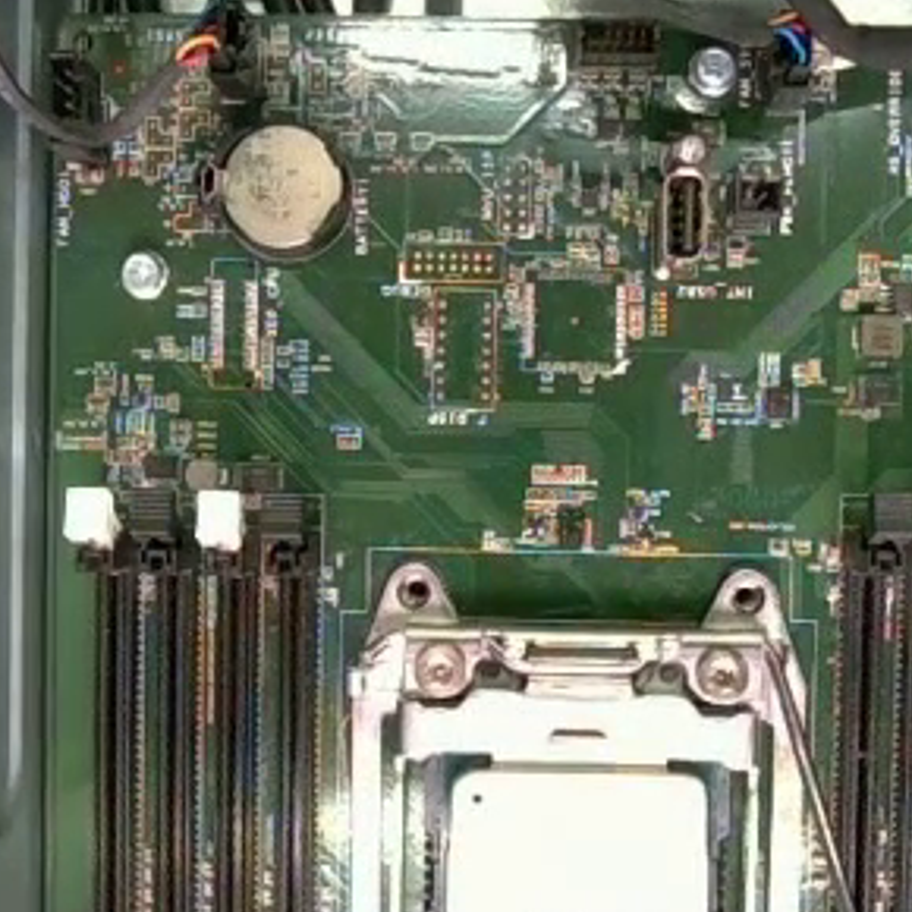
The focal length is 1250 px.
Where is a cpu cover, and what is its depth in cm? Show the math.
Pixel: (564, 677)
Endpoints: (353, 833), (800, 833)
Size in the image = 800 - 353 = 447 px
Physical size ~ 7.5 cm
Distance = focal length * physical size / size in the image = 1250 * 7.5 / 447 = 21.0 cm
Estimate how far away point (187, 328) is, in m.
0.210
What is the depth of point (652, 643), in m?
0.204
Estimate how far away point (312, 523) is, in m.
0.209
